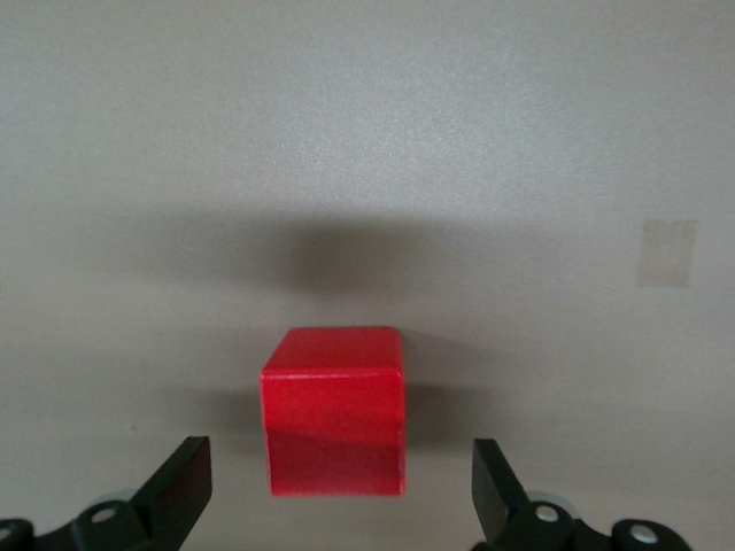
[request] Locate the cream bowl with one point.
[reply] not in this picture
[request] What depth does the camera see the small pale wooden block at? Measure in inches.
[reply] small pale wooden block not visible
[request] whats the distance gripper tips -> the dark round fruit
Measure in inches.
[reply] not visible
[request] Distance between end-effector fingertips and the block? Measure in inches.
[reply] approx. 0.9 in
